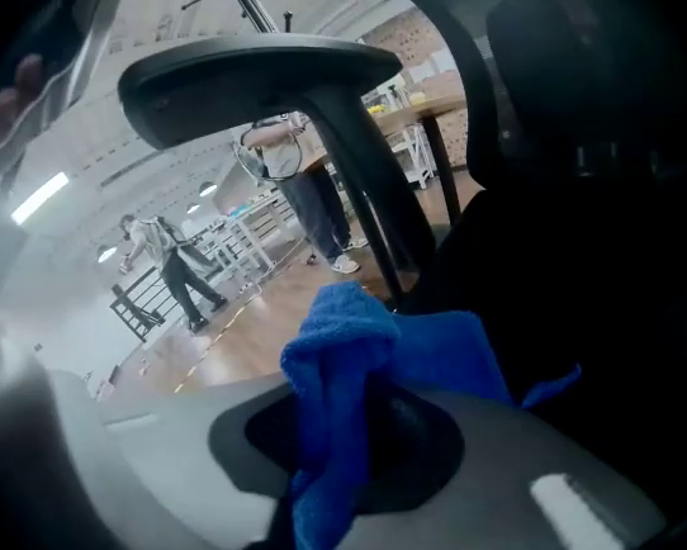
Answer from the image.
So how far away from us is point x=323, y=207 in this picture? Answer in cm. 119.0
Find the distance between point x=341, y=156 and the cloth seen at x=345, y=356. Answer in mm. 154
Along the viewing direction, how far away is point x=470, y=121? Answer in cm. 20.5
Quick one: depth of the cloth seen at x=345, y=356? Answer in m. 0.086
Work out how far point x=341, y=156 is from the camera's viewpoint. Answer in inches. 5.9
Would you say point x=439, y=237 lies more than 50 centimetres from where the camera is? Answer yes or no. Yes
